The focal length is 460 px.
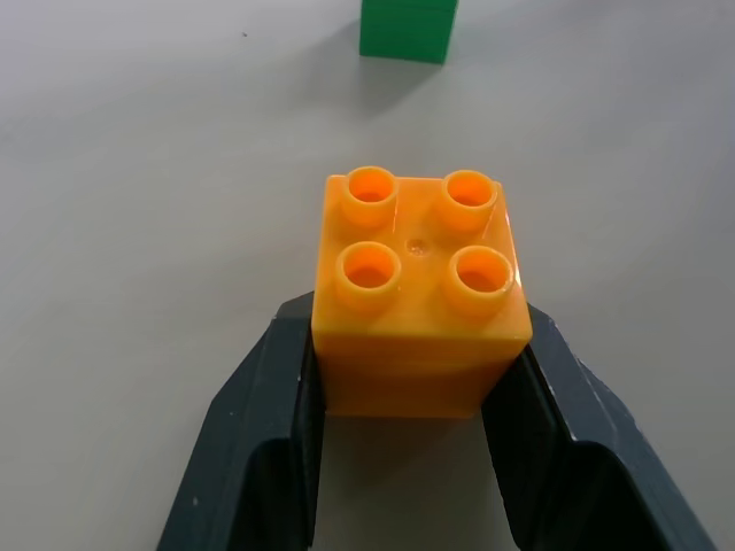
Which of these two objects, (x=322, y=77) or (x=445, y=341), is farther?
(x=322, y=77)

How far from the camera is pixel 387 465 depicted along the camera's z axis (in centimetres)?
8.0

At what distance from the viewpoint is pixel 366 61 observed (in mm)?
165

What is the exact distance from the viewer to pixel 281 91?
0.513 feet

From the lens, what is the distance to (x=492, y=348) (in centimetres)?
6.9

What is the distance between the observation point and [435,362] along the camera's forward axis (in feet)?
0.238

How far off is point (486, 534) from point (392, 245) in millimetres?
51

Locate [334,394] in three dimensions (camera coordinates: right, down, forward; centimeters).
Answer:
(-0.6, 2.2, 8.5)

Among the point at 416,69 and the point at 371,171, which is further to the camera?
the point at 416,69

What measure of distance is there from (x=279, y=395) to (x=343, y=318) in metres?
0.014

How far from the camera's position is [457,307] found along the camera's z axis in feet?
0.224

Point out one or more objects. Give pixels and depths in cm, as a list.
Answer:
- orange-yellow cube (420, 294): 7.1 cm

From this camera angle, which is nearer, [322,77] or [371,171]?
[371,171]

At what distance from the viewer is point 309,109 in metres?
0.151

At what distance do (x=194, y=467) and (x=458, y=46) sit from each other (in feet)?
0.545

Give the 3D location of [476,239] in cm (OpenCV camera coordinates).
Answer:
(1.9, -0.7, 7.8)

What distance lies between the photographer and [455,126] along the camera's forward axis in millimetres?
144
